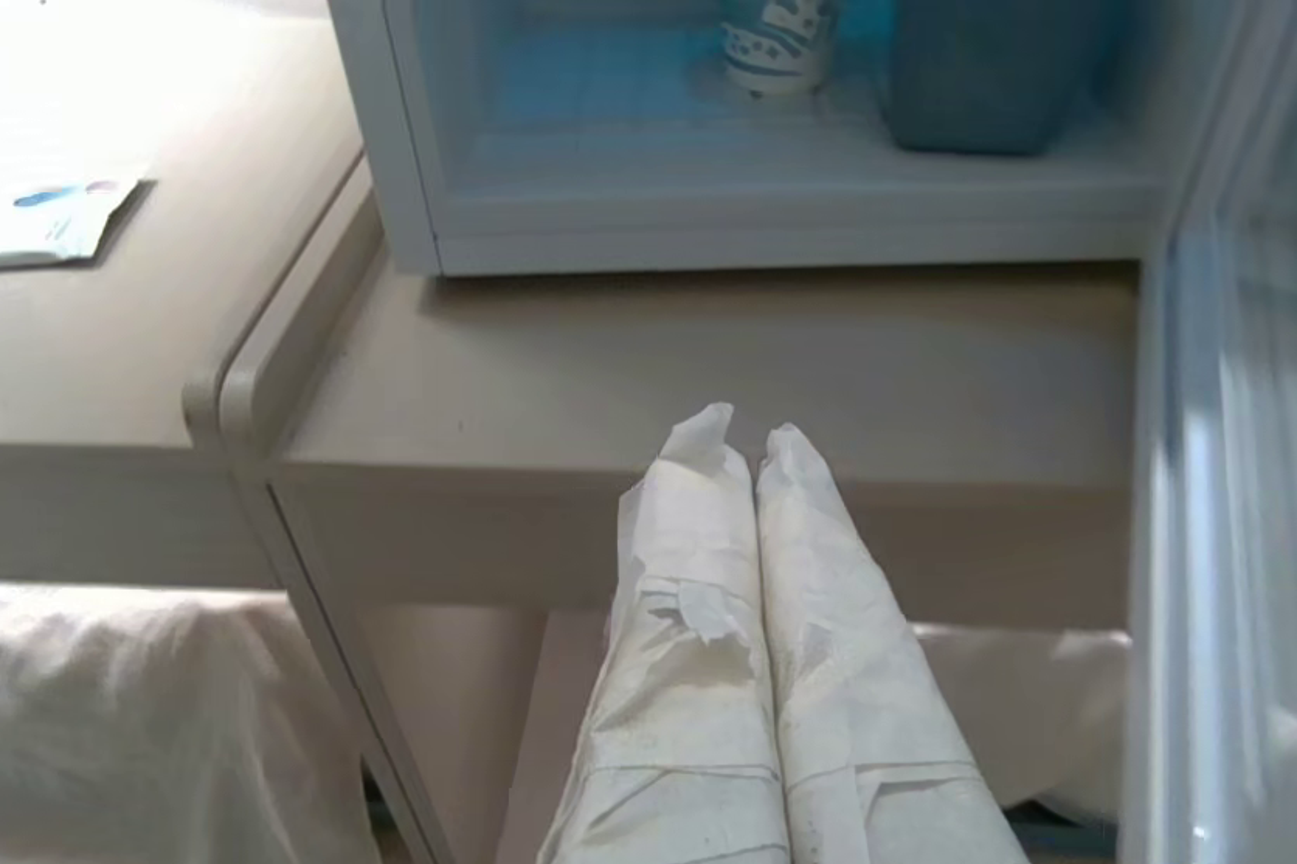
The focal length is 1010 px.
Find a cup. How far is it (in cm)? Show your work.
Position in the image: (771, 50)
Opposite edges: (723, 44), (833, 44)
Apparent size = 833 − 723 = 110 px
Actual size ≈ 5.4 cm
Depth = focal length × actual size / apparent size = 1010 × 5.4 / 110 = 49.6 cm
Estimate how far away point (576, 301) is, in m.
0.487
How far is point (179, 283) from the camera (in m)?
0.515
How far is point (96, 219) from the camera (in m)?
0.549
